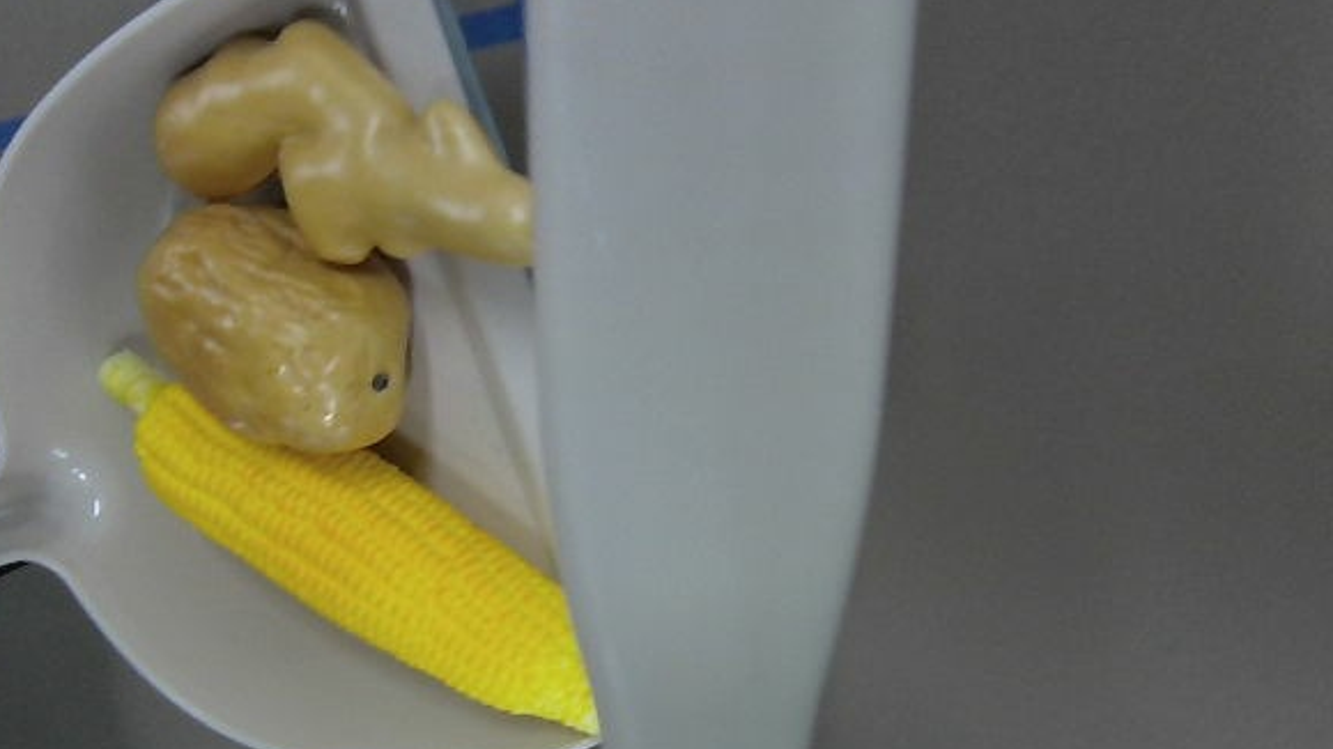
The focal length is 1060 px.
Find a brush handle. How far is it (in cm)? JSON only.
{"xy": [722, 76], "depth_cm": 9.2}
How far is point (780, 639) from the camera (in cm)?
10.9
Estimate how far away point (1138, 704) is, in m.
0.288
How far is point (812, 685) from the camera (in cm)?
11.2
